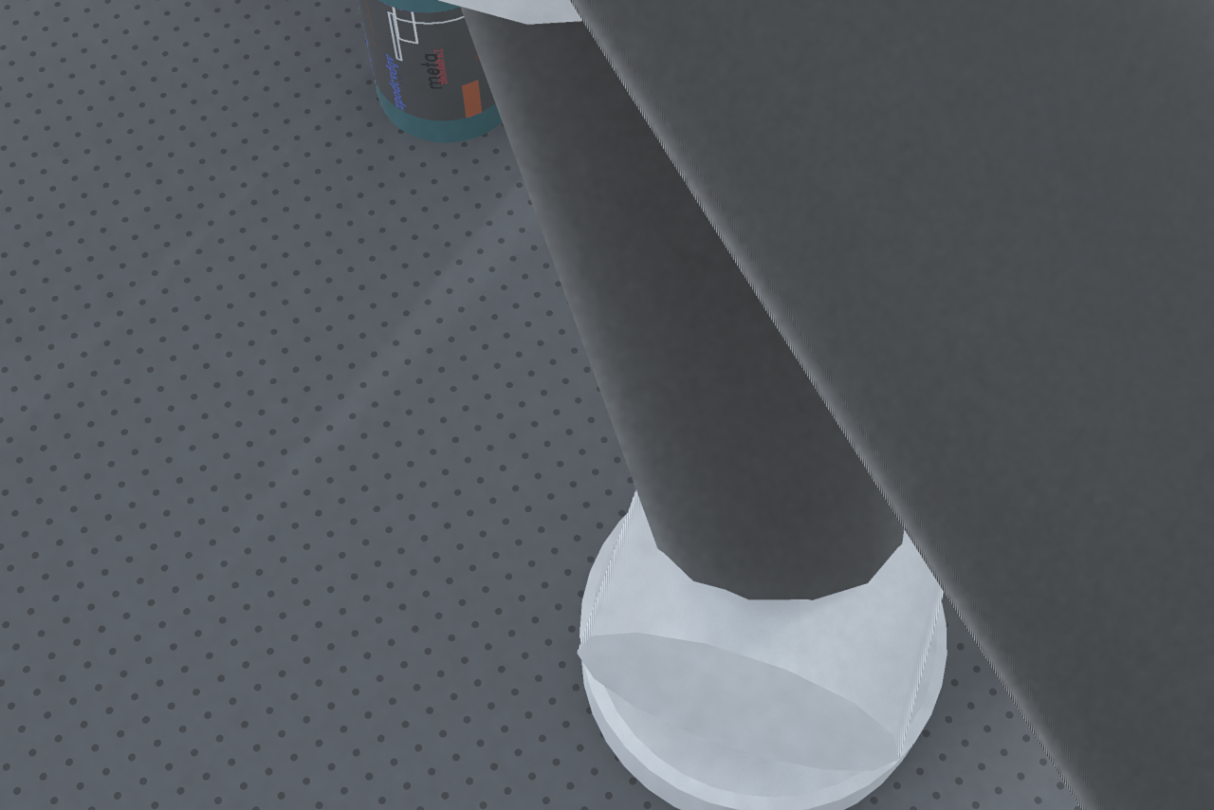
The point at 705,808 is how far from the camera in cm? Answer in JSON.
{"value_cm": 52.5}

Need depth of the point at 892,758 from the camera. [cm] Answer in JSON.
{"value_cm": 44.5}

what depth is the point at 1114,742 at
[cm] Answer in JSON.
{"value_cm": 15.2}

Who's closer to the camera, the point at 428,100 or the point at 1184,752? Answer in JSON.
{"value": "point at 1184,752"}

